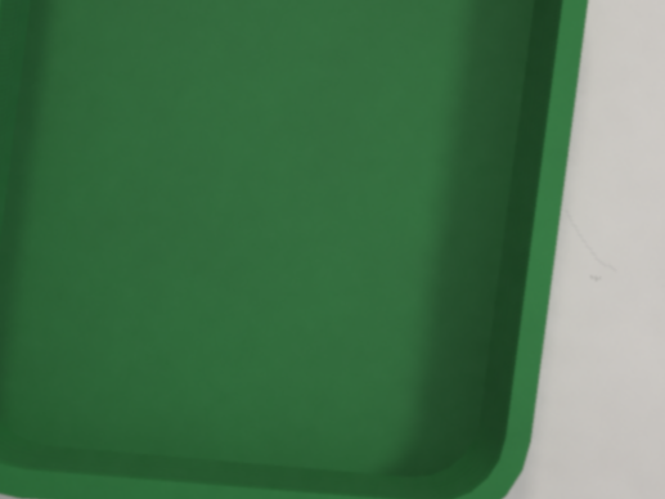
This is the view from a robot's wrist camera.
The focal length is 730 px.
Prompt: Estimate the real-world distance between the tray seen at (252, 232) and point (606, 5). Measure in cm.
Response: Approx. 13.7 cm.

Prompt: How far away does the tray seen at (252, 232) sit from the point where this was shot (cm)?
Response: Approx. 22.0 cm.

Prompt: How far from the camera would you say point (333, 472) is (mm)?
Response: Approx. 220 mm.

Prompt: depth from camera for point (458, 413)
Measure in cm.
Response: Approx. 22.7 cm.

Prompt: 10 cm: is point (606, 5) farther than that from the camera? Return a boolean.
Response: True

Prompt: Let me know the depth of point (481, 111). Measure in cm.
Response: Approx. 22.8 cm.

